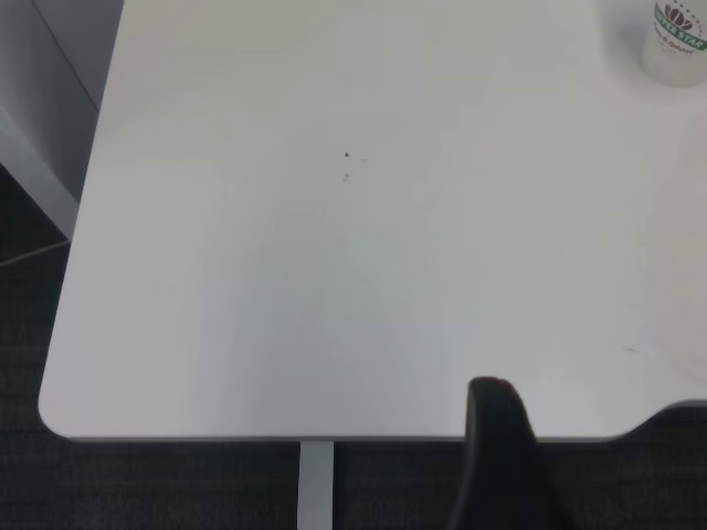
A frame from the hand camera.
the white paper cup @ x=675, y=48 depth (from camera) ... 57.1 cm
